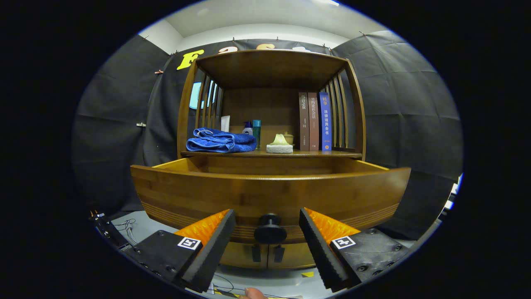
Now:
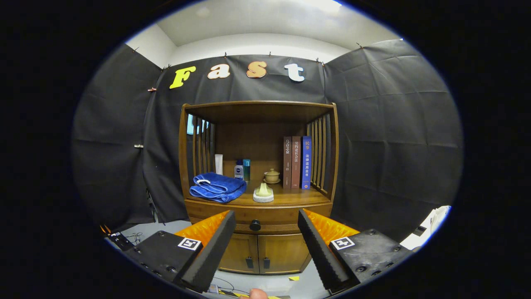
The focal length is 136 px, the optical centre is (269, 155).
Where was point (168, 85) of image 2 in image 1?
[175, 67]
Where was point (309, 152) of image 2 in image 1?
[328, 109]
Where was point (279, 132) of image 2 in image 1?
[292, 95]
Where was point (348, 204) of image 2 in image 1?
hidden
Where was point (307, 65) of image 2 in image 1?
[314, 49]
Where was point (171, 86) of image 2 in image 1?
[178, 67]
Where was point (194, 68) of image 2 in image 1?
[202, 51]
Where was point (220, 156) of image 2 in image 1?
[226, 118]
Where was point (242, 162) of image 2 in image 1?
[252, 123]
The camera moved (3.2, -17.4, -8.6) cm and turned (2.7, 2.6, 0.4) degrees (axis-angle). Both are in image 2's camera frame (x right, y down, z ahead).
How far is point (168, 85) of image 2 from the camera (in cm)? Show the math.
Same point in image 1: (175, 67)
Lens distortion: too large to triangulate
Estimated depth ≈ 96.5 cm
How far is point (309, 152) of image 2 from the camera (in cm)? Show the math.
Same point in image 1: (328, 109)
Lens distortion: too large to triangulate
Estimated depth ≈ 57.2 cm
